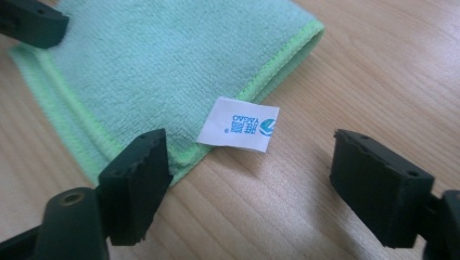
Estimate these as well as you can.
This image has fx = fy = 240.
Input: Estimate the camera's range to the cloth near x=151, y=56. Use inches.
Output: about 4.0 in
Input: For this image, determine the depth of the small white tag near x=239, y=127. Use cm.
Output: about 8.9 cm
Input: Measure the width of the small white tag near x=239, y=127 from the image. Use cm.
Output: about 1.7 cm
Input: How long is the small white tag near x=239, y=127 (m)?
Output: about 0.026 m
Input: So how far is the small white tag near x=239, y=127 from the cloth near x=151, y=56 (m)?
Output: about 0.051 m
